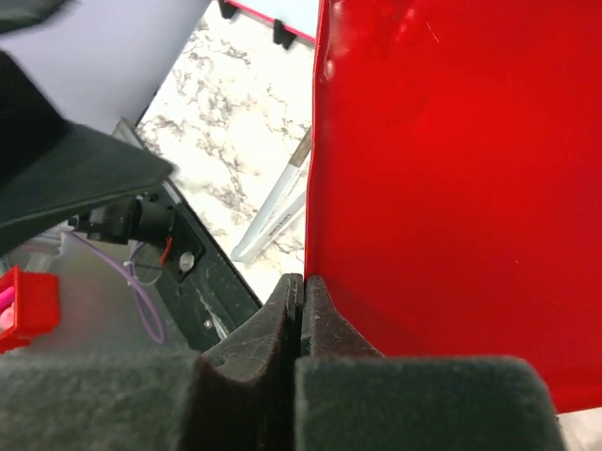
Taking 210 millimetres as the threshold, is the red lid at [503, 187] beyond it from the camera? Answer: no
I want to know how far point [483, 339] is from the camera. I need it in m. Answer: About 0.164 metres.
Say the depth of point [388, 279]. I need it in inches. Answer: It's 6.1 inches away.
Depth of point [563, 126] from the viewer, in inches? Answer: About 6.2 inches from the camera.
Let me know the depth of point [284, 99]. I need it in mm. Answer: 562 millimetres or so.
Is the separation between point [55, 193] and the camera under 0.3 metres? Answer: yes
